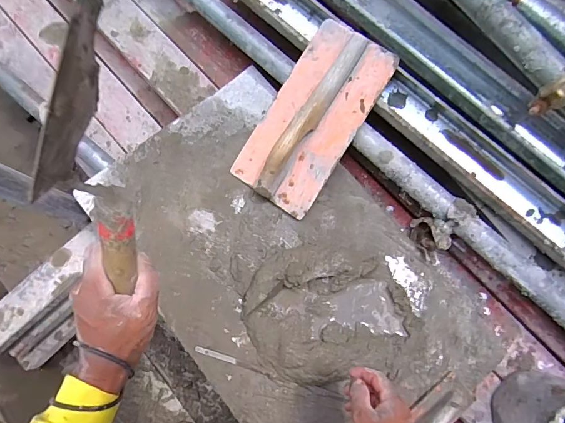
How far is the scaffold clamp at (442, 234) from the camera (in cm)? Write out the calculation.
Edges: (465, 200), (417, 248)
Physical size ≈ 12.4 cm
Apparent size = √((465 - 417)² + (248 - 200)²) = 68 px
Focal length ≈ 390 px
Distance = focal length × physical size / apparent size = 390 × 12.4 / 68 = 71.1 cm
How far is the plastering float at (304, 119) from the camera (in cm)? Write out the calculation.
Edges: (364, 36), (264, 196)
Physical size ≈ 34.0 cm
Apparent size = √((364 - 264)² + (196 - 36)²) = 189 px
Distance = focal length × physical size / apparent size = 390 × 34.0 / 189 = 70.2 cm
